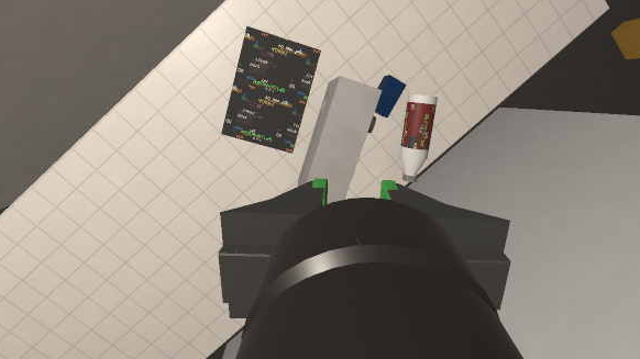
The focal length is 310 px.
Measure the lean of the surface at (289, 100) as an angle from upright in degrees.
90

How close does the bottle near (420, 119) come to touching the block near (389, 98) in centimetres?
2

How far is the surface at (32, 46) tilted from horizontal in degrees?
90

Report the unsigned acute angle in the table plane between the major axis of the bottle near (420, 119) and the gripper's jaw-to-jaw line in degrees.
85

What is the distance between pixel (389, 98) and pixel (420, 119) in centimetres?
7

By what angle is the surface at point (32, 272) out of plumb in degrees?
90

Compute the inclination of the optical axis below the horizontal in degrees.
75

